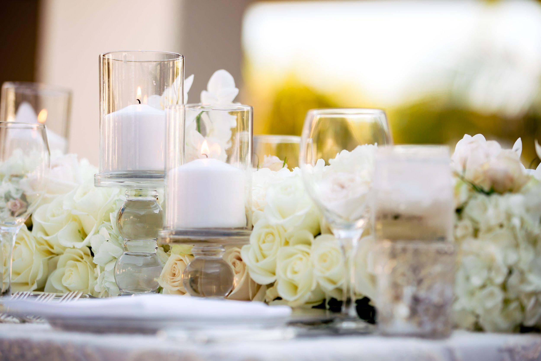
- Does the tall glass cylinder vase at x=137, y=152 or the white folded napkin at x=152, y=309 sit farther from the camera?
1. the tall glass cylinder vase
2. the white folded napkin
- 1
- For my lab report, what is the width of the white pillar candle at x=206, y=195?
1. 1.5 inches
2. 3.0 inches
3. 0.8 inches
4. 6.0 inches
- 2
- Any idea how wide the small votive holder at x=209, y=190 is?
1. 3.4 inches
2. 1.1 inches
3. 1.9 inches
- 1
- Longest side of the tall glass cylinder vase at x=137, y=152 — how long?
1. 19.6 inches
2. 5.9 inches
3. 10.7 inches
4. 35.8 inches
- 3
- What distance is the wine glass at x=342, y=180 from the camera at?
1. 48.6 inches
2. 29.8 inches
- 2
- how far apart the small votive holder at x=209, y=190 and the wine glass at x=342, y=180
1. 5.6 inches
2. 8.9 inches
3. 14.2 inches
4. 22.7 inches
- 1
